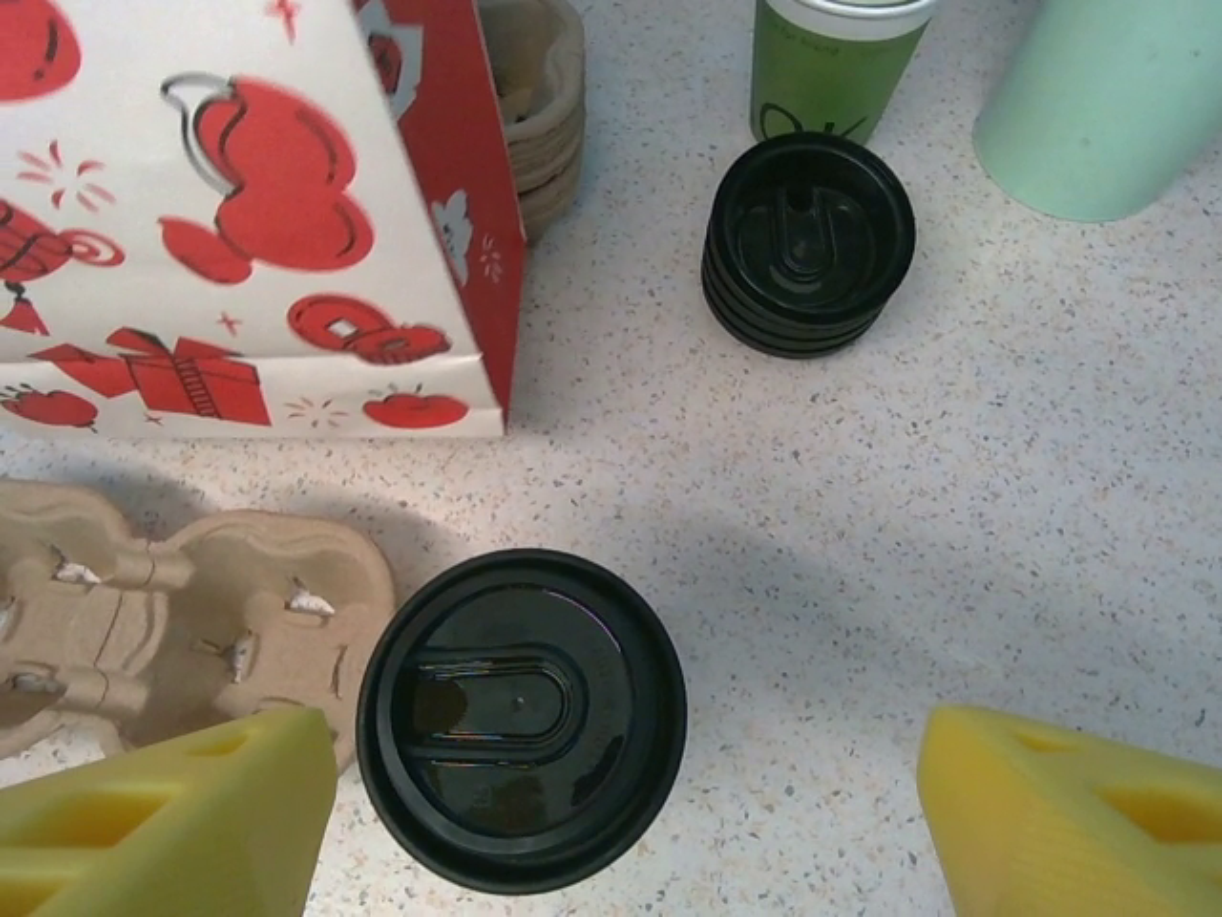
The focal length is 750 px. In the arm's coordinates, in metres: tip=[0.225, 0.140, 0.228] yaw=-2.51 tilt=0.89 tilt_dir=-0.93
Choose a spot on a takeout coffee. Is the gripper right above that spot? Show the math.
Takeout coffee: at (520, 717)
Spot straight below the gripper: (629, 776)
Gap right in the image ~ -0.029 m
Gap up in the image ~ 0.015 m
Image right, in the arm's axes = (cos(yaw), sin(yaw)) = (cos(-2.51), sin(-2.51)) = (-0.807, -0.590)
Image up, in the arm's axes = (-sin(yaw), cos(yaw)) = (0.590, -0.807)
Move = gap right * image right + gap up * image up = -0.029 * (-0.807, -0.590) + 0.015 * (0.590, -0.807) = (0.032, 0.005) m
New position = tip + move = (0.225, 0.140) + (0.032, 0.005) = (0.257, 0.145) m
Length of the move = sqrt(0.032**2 + 0.005**2) = 0.032 m
Lined up (within 0.02 m)? 0.032 >= 0.02, so no
